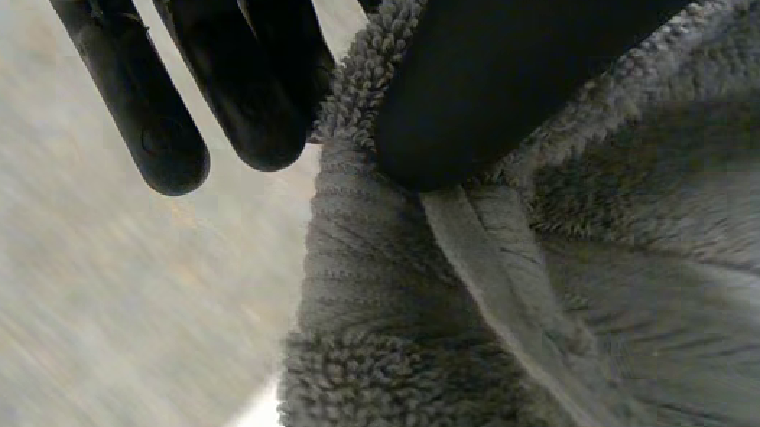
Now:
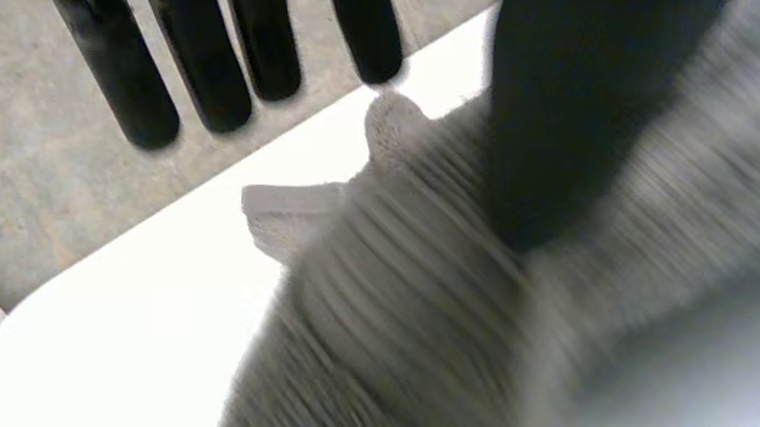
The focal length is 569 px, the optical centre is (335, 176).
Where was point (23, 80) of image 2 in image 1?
[84, 303]
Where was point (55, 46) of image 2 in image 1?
[111, 260]
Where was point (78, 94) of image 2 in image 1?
[143, 303]
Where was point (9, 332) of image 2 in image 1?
out of view
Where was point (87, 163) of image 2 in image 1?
[164, 375]
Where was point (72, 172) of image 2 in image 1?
[151, 388]
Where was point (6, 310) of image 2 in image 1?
out of view
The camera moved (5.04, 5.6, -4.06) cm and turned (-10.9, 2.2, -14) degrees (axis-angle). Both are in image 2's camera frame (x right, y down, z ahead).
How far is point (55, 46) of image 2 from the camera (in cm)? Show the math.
Same point in image 1: (111, 260)
Lens distortion: small
With the camera's turn undone = (111, 260) rotated by (10.9, -2.2, 14) degrees = (85, 93)
Shift in y = 93 - 46 = 47 px
Pixels from centre = 93 - 176 = -83 px
Depth = (focal length * move down - pixels from centre * move ahead) / shift = (569 * 5.6 - (-83) * (-4.06)) / 47 = (3186.4 - 336.98) / 47 = 2849.42 / 47 = 60.6 cm
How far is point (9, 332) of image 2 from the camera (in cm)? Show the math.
Same point in image 1: out of view, so can't triangulate
Depth by eye ~ 55.2 cm
